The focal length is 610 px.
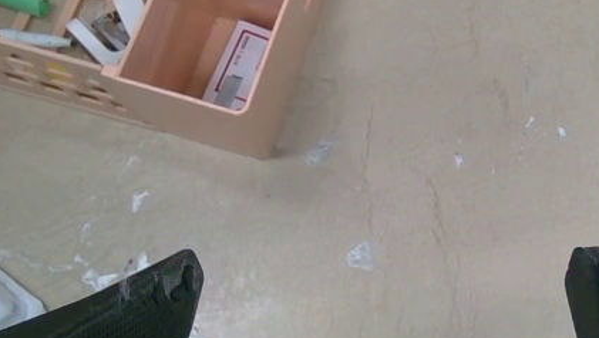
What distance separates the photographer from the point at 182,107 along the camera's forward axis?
31.6cm

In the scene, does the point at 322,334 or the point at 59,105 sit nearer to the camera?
the point at 322,334

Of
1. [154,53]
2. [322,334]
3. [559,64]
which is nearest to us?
[154,53]

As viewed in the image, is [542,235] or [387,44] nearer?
[542,235]

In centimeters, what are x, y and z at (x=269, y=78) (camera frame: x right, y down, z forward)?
(-1.3, -4.6, 31.9)

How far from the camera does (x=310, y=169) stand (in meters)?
0.378

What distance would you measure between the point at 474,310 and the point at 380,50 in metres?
0.173

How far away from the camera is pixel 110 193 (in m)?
0.384

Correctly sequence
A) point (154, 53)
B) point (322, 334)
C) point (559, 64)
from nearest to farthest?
point (154, 53) → point (322, 334) → point (559, 64)

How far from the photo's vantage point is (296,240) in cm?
36.8

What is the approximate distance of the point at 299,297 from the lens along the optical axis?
1.183 feet

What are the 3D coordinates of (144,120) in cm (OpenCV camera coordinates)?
(-8.6, -2.9, 37.8)

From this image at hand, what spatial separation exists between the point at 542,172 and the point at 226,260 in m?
0.199

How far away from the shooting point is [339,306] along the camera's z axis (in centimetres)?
35.8

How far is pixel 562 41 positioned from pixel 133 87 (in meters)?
0.267

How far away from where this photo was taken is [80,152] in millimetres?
391

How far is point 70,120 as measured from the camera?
0.396 m

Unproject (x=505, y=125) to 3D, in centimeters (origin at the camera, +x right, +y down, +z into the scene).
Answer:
(13.2, -2.8, 37.4)

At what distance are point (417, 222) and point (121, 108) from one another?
18.1cm

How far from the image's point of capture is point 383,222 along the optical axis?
1.202 feet

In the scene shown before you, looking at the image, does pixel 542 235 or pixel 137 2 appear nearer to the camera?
pixel 542 235

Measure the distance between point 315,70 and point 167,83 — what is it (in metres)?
0.090

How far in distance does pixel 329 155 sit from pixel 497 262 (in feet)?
0.397
